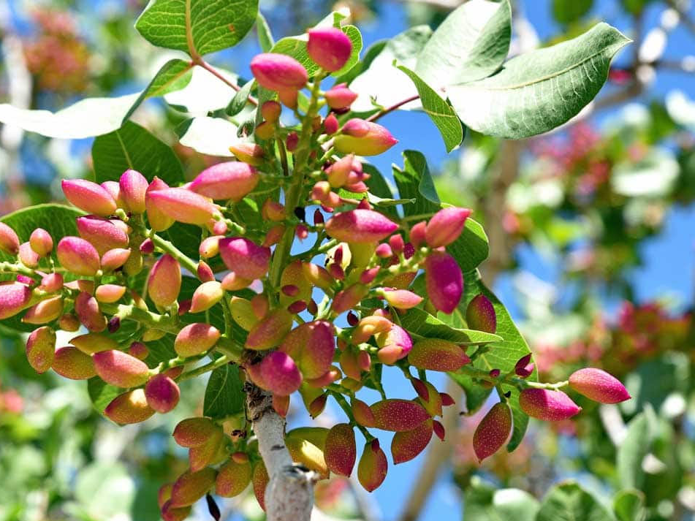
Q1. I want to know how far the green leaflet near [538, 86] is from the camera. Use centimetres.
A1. 39.1 cm

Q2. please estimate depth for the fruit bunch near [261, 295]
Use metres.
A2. 0.369 m

